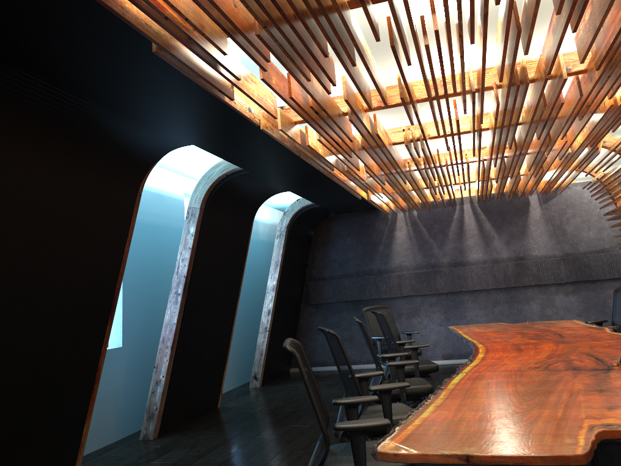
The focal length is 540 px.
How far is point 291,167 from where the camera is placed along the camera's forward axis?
22.0 ft

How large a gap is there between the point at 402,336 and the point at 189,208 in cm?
568

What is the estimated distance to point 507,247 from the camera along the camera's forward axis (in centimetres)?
1040

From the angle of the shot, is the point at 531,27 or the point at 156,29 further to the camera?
the point at 531,27

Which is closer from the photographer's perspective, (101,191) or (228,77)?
(228,77)

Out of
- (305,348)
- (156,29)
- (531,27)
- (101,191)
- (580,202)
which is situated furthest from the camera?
(305,348)

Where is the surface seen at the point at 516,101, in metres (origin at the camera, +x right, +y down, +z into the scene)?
(1.76, -1.11, 4.47)

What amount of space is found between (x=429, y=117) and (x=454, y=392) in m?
4.19

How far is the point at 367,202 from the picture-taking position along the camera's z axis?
9929mm

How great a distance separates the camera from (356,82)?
147 inches

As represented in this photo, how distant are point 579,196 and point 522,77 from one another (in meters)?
6.78

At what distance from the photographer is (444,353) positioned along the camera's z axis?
417 inches

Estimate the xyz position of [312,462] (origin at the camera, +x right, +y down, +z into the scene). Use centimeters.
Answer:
(1, 130, 332)

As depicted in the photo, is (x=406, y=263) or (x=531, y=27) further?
(x=406, y=263)

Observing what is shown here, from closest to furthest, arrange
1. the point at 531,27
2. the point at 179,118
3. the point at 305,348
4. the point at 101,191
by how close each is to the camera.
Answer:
the point at 531,27, the point at 179,118, the point at 101,191, the point at 305,348

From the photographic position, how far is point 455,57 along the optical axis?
4998 millimetres

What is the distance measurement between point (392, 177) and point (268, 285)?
3.52 m

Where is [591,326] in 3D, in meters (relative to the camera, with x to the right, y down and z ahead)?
(3.39, 1.11, 6.72)

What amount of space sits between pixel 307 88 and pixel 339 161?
2824 mm

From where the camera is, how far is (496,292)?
10.4 metres

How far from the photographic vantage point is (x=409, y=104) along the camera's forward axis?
474 centimetres

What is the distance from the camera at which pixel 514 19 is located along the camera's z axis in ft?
10.4

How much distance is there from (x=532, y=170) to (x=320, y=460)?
6.08 metres
